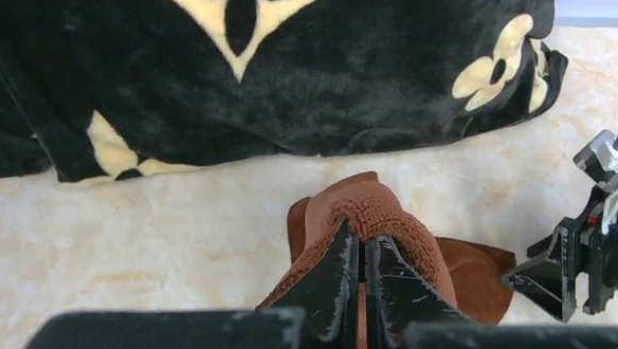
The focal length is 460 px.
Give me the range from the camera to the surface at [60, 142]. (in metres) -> About 0.441 metres.
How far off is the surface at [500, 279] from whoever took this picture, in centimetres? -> Somewhere near 46.6 centimetres.
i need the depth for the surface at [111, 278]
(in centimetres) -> 48.2 centimetres or so.
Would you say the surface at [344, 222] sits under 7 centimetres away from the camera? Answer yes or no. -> No
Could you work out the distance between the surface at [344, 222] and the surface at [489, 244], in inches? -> I'd say 16.2 inches.
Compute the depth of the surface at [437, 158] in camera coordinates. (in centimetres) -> 53.4 centimetres, roughly.
